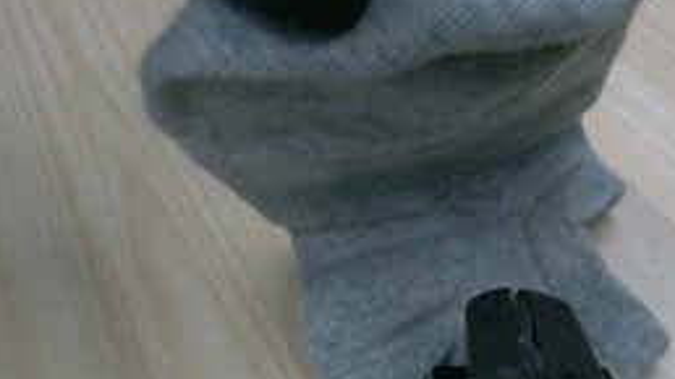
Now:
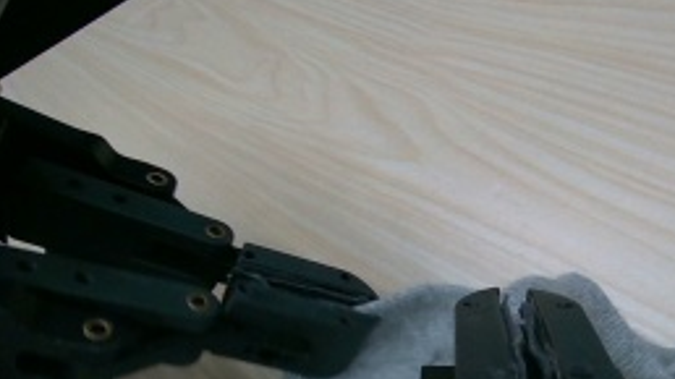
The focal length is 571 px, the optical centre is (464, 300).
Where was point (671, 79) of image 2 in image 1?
out of view
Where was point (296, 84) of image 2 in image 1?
out of view
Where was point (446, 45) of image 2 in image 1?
out of view
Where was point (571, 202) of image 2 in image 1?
out of view
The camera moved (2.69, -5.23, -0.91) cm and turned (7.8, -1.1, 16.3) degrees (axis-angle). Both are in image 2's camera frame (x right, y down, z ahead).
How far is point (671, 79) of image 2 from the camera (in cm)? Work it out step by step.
Same point in image 1: out of view, so can't triangulate
Depth by eye ≈ 22.5 cm
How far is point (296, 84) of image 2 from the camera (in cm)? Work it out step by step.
Same point in image 1: out of view, so can't triangulate
Depth by eye ≈ 27.7 cm
